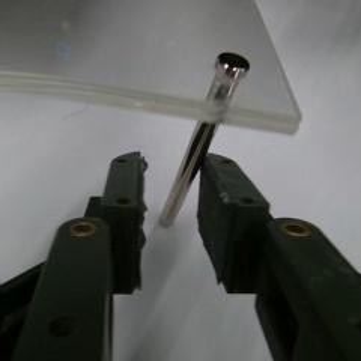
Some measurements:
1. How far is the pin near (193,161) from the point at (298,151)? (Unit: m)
0.090
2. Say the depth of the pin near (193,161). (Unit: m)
0.094
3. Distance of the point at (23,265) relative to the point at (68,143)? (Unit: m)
0.054
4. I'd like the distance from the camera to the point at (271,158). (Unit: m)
0.160
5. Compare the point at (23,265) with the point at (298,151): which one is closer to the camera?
point at (23,265)
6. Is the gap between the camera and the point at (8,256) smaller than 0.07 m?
No.
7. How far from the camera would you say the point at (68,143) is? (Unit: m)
0.137
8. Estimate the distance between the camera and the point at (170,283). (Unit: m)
0.119
